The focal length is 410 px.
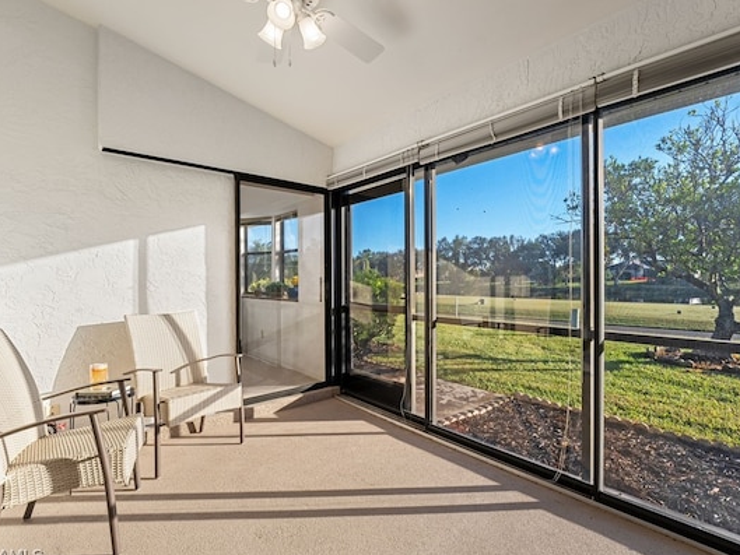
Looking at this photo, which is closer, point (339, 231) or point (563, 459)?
point (563, 459)

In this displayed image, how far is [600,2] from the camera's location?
197 centimetres

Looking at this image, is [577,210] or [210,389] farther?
[210,389]

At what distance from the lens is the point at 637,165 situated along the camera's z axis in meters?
2.03

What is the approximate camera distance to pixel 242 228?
3998mm

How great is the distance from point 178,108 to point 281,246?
5.13 ft

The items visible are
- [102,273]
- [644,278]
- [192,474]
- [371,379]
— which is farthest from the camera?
[371,379]

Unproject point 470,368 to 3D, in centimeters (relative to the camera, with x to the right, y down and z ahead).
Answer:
(74, 67, 294)

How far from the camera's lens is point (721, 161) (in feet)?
5.75

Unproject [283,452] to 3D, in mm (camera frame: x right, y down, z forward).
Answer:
(-600, 1228, 2903)

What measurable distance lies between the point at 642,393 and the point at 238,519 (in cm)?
218

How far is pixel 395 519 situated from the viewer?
6.82 feet

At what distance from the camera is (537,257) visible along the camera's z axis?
2.46 metres

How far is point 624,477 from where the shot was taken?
209 centimetres

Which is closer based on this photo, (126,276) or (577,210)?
(577,210)

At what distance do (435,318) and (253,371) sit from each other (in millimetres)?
2019

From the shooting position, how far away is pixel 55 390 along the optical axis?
299cm

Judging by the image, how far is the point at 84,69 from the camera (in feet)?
9.99

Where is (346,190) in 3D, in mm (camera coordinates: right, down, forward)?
(-230, -882, 4147)

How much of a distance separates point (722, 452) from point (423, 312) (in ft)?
6.60

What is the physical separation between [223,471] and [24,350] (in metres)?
1.56

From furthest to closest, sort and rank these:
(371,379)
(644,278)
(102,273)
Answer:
(371,379) > (102,273) > (644,278)

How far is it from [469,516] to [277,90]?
10.8 feet
